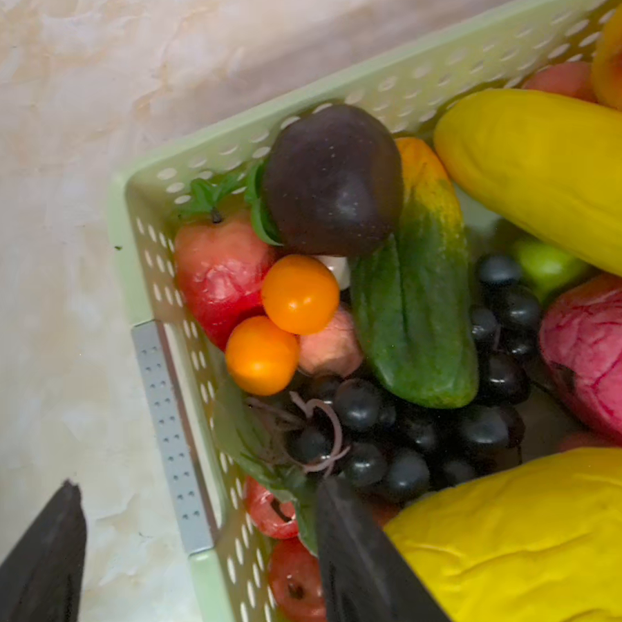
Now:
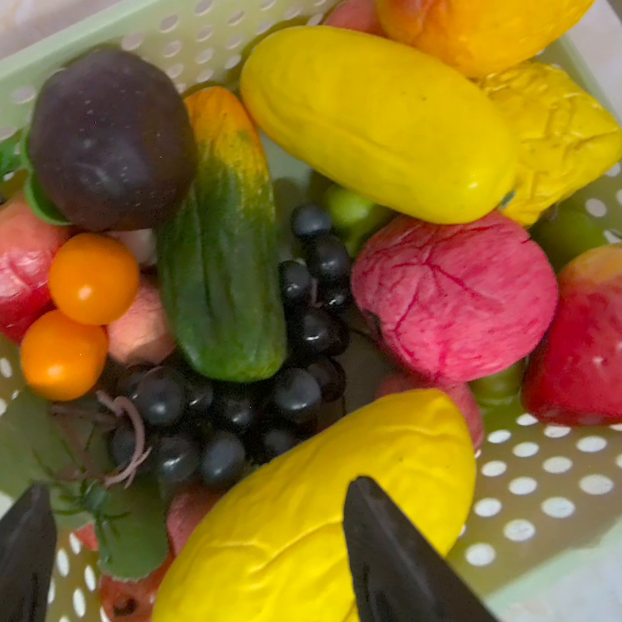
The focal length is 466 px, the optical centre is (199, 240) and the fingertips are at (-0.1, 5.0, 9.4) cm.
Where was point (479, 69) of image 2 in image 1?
out of view
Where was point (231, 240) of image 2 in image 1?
[432, 277]
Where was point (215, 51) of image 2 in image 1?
[417, 106]
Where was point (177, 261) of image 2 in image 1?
[374, 289]
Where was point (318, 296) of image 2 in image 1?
[500, 342]
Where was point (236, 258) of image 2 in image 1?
[437, 292]
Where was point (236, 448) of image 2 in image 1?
[420, 466]
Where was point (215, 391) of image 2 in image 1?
[398, 412]
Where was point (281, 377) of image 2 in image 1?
[468, 410]
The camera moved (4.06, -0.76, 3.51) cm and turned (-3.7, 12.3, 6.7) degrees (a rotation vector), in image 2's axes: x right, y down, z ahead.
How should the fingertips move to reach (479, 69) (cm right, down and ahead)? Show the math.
In image 1: out of view, so can't triangulate
Estimated depth ≈ 17.1 cm
Right of the camera ≈ 10.3 cm
Down from the camera ≈ -5.9 cm
From the fingertips = (right, down, depth) - fingertips = (10.3, -5.9, 17.1) - (-0.1, 5.0, 9.4) = (10.4, -10.9, 7.7) cm
Is that point where the fingertips would close? no
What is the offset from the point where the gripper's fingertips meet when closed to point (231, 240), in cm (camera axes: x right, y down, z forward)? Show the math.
In image 1: (432, 277)
Lens distortion: small
Corrected for the turn = (432, 277) rotated by (3.7, -12.3, -6.7) degrees = (318, 225)
Parallax in x = 318 - 231 = 87 px
Pixels from centre = 318 - 199 = 119 px
Depth = (focal length * move right - pixels from centre * move ahead) / parallax = (466 * 4.06 - 119 * 3.51) / 87 = (1891.96 - 417.69) / 87 = 1474.27 / 87 = 16.9 cm
Right of the camera = (x - centre x) * depth / focal length = (231 - 199) * 16.9 / 466 = 1.2 cm
Down from the camera = (y - centre y) * depth / focal length = (240 - 240) * 16.9 / 466 = 0.0 cm
From the fingertips = (right, down, depth) - fingertips = (1.2, 0.0, 16.9) - (-0.1, 5.0, 9.4) = (1.3, -5.0, 7.5) cm
Is that point where the fingertips would close? no
